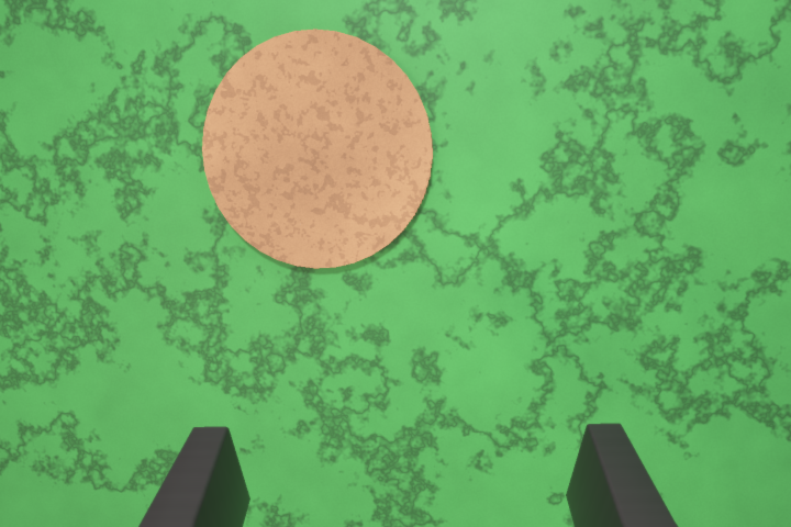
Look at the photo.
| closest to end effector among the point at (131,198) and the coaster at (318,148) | the coaster |
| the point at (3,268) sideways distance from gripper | left: 184 millimeters |
